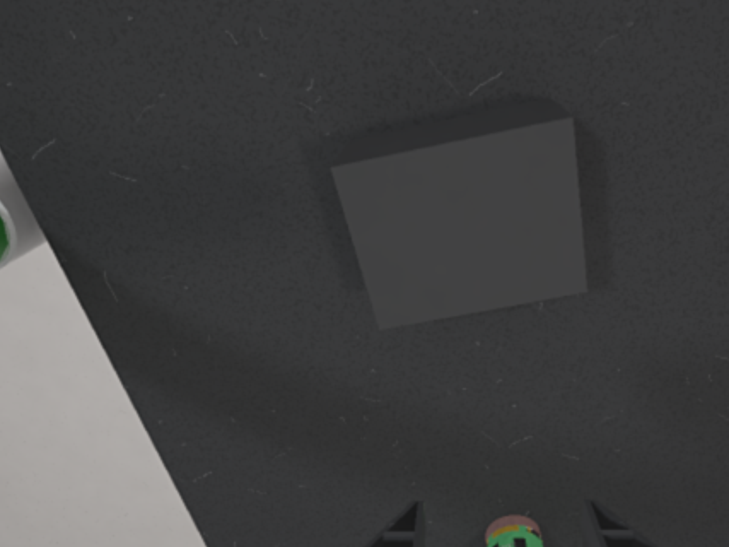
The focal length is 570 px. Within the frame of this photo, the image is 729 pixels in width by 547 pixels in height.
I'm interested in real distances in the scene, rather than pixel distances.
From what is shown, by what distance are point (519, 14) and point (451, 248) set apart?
0.587 ft

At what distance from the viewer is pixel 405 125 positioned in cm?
47.1

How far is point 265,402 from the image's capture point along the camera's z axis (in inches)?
23.51

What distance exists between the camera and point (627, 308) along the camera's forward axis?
50.5 centimetres

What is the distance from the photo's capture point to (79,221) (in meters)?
0.541

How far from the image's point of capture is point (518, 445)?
583mm

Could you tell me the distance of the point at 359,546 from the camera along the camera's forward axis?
2.199ft

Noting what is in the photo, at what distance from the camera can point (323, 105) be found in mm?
474

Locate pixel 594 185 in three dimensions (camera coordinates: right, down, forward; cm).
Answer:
(19.4, -7.4, 46.7)

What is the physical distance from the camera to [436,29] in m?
0.441

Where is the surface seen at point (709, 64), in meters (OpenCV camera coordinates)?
(0.262, -0.160, 0.421)

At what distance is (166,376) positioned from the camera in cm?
59.8

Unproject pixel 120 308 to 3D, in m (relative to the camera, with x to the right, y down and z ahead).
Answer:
(-0.223, 0.036, 0.571)

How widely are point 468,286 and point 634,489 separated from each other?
37.2 centimetres

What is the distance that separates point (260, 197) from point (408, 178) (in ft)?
0.543
